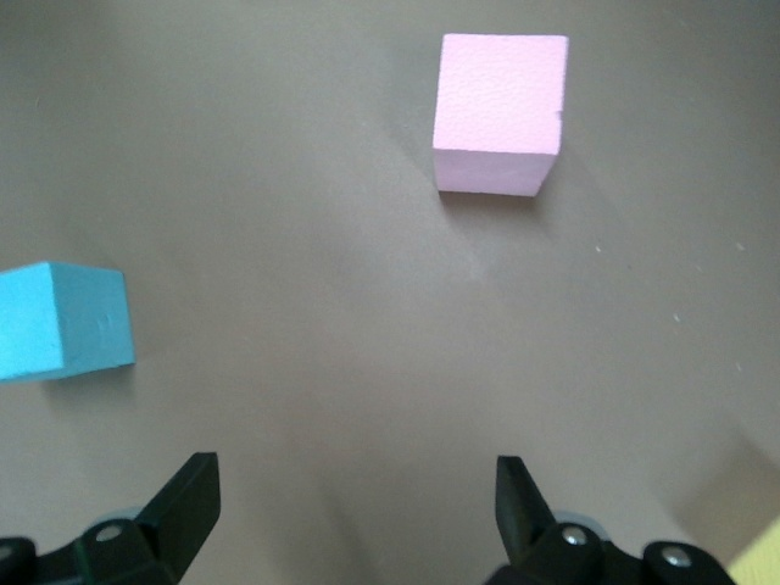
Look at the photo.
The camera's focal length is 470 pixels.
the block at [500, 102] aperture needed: 59 mm
